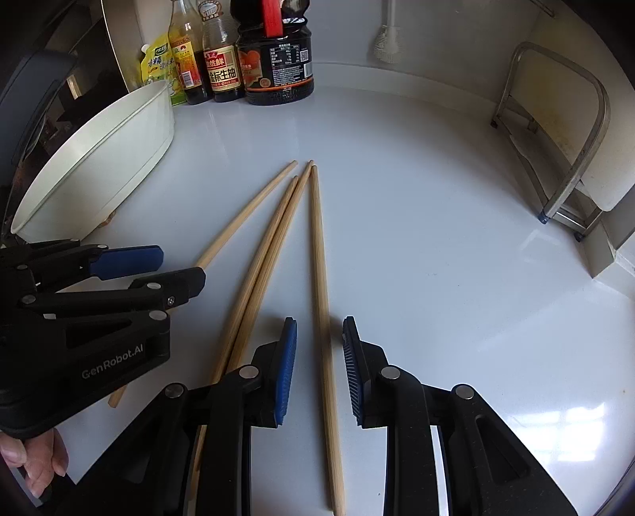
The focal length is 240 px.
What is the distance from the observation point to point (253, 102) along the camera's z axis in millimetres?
273

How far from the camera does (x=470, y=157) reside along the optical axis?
0.681 ft

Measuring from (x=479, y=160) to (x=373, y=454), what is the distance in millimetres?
281

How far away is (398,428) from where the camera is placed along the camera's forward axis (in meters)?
0.053

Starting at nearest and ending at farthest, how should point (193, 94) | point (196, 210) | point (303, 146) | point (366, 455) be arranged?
point (366, 455), point (196, 210), point (303, 146), point (193, 94)

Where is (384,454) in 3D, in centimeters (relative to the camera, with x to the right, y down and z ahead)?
(3.3, 9.2, 9.3)

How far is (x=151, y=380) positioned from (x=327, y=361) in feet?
0.354

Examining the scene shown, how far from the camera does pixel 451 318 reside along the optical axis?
0.127 metres

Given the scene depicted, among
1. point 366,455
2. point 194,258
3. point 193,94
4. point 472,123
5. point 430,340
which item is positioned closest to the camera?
point 366,455

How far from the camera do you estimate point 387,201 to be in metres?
0.172

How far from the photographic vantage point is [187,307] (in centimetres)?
13.5

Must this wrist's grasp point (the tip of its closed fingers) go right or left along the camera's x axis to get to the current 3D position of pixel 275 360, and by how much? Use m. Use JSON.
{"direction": "left", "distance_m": 0.018}

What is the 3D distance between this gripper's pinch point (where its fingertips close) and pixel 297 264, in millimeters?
47

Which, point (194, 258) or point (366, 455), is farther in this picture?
point (194, 258)

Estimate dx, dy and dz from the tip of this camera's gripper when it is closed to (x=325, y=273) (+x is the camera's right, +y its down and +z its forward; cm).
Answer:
(0.3, -3.5, 1.3)

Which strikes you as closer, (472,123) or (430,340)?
(430,340)

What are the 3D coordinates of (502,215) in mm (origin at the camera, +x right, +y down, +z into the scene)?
(161, -49, 166)

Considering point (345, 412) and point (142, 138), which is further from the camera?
point (142, 138)

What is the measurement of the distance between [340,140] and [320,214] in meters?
0.104

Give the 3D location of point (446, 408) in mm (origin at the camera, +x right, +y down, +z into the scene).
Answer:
(43, 47, 65)

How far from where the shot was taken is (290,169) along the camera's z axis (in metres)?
0.191

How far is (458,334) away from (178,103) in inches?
21.32

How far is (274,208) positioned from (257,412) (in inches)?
5.47

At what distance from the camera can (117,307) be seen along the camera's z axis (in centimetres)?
6.7

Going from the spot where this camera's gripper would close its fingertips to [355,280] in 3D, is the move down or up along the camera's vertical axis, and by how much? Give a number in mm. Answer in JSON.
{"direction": "up", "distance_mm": 31}

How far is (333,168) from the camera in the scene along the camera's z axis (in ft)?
0.629

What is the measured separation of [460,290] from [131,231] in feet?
0.871
